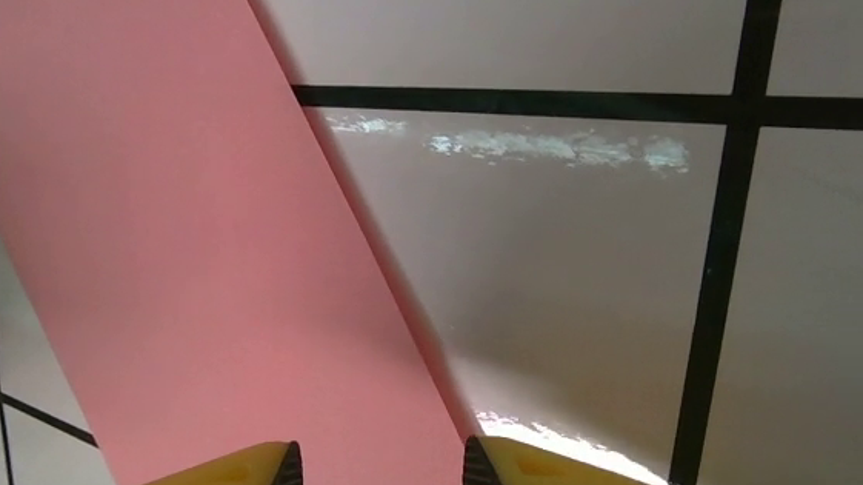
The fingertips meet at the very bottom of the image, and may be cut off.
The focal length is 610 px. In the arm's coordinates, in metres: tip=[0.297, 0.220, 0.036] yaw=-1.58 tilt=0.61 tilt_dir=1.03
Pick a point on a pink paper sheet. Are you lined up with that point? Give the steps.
Pink paper sheet: at (153, 177)
Spot straight below the gripper: (450, 410)
Gap right in the image ≈ -0.073 m
Gap up in the image ≈ 0.042 m
Image right, in the arm's axes = (cos(yaw), sin(yaw)) = (cos(-1.58), sin(-1.58)) = (-0.009, -1.000)
Image up, in the arm's axes = (-sin(yaw), cos(yaw)) = (1.000, -0.009)
Move = gap right × image right + gap up × image up = -0.073 × (-0.009, -1.000) + 0.042 × (1.000, -0.009) = (0.043, 0.073) m
Target = tip + move = (0.297, 0.220) + (0.043, 0.073) = (0.340, 0.293) m
Distance to move = √(0.043² + 0.073²) = 0.085 m
Lined up (within 0.02 m)? 0.085 ≥ 0.02, so no
